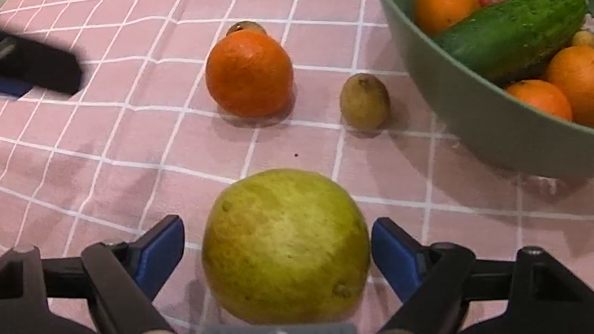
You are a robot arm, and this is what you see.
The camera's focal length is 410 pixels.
[request] How wide does the orange at pixel <250, 72> measure?
Options: 7.9 centimeters | 4.5 centimeters
[reply] 4.5 centimeters
[request] If you stretched a string from the cucumber at pixel <506, 37> straight to the small brown fruit at pixel <364, 98>, how long would it be?
Options: 5.3 centimeters | 10.4 centimeters | 3.8 centimeters | 7.4 centimeters
[reply] 7.4 centimeters
[request] The small brown fruit at pixel <364, 98> width?
Options: 1.2 centimeters | 2.5 centimeters
[reply] 2.5 centimeters
